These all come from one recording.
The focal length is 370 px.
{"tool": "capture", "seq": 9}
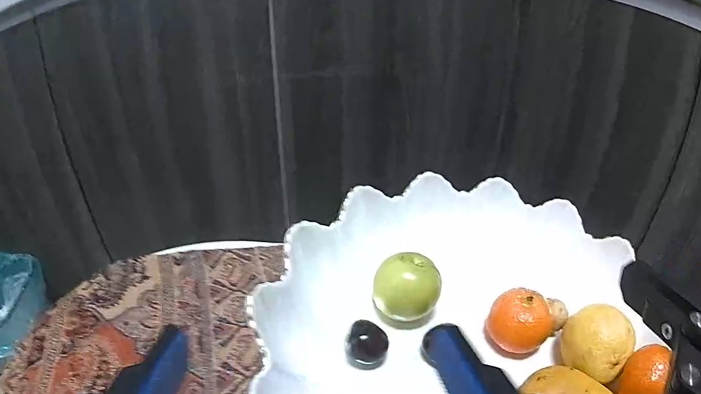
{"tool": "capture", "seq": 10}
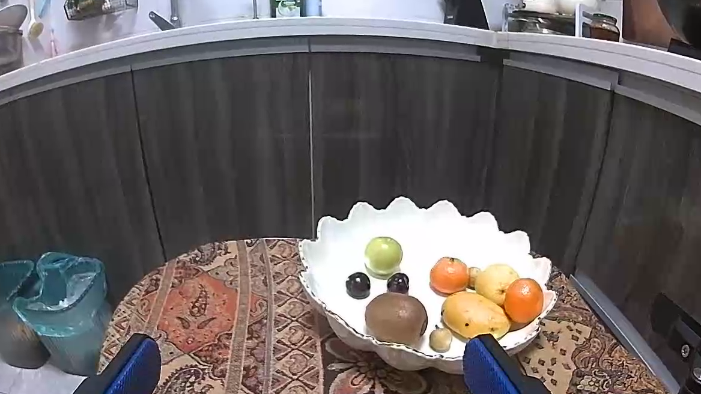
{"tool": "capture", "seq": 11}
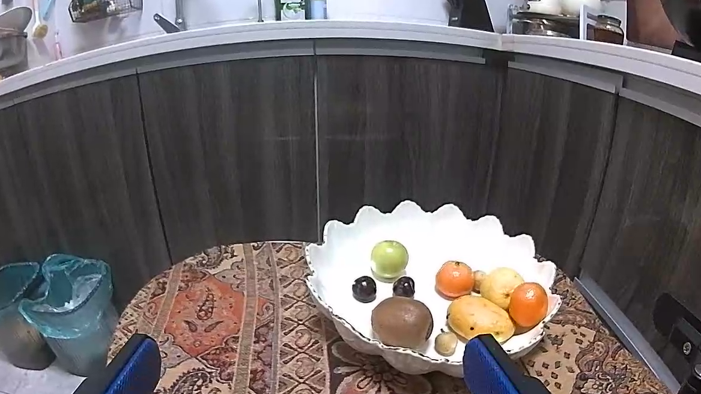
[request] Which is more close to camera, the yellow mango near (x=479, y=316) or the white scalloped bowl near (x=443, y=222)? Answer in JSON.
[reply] {"estimate": "yellow mango"}
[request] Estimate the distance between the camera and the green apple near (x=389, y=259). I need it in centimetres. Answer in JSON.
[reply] {"estimate_cm": 43.6}
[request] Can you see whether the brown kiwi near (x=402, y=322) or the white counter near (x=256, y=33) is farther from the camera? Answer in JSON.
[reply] {"estimate": "white counter"}
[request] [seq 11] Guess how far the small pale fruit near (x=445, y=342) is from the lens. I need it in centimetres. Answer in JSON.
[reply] {"estimate_cm": 33.8}
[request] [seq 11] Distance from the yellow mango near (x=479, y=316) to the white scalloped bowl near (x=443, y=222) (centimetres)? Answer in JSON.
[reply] {"estimate_cm": 18.1}
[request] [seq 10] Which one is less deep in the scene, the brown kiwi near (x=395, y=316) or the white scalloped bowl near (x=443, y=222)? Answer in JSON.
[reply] {"estimate": "brown kiwi"}
